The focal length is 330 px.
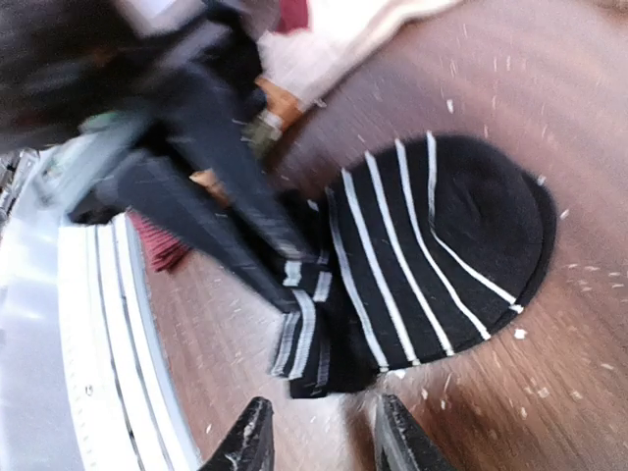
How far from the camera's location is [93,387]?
189 millimetres

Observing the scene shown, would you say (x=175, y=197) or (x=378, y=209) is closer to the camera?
(x=175, y=197)

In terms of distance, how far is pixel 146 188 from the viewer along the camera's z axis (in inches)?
3.67

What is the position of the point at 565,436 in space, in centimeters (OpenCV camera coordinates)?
(8.4, 6.9, 7.7)

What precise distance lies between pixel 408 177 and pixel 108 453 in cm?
25.1

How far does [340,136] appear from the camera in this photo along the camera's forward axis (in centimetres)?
16.6

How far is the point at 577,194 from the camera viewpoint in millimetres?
103

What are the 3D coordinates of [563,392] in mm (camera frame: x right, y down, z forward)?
(84, 55, 83)

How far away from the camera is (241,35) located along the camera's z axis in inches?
4.18

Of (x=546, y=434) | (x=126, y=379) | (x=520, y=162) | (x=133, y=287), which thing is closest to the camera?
(x=546, y=434)

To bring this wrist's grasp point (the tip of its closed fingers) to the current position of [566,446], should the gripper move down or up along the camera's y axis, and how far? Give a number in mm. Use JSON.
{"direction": "down", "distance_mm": 18}

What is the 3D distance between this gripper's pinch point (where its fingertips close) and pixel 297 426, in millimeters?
41

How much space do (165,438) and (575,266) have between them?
0.697 ft

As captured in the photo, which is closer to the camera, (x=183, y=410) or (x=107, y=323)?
(x=183, y=410)

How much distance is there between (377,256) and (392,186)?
0.028 m

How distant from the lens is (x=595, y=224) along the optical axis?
0.316ft

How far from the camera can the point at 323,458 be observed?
0.112 meters

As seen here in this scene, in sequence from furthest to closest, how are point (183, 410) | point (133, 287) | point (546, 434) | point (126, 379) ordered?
point (133, 287)
point (126, 379)
point (183, 410)
point (546, 434)

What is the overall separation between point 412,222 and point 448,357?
0.169 ft

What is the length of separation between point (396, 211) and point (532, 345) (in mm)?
71

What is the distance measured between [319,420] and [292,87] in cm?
17.6

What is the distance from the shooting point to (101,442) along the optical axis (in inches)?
6.61

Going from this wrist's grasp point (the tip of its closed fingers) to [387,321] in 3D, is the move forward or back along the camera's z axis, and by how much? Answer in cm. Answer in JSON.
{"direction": "forward", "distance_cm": 2.2}

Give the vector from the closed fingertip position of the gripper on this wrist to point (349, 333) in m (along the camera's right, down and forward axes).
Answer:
(0.010, -0.019, 0.024)

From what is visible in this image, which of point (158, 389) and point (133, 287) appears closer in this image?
point (158, 389)

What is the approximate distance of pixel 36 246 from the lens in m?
0.350

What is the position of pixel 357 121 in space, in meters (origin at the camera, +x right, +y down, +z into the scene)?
(0.020, -0.058, 0.165)
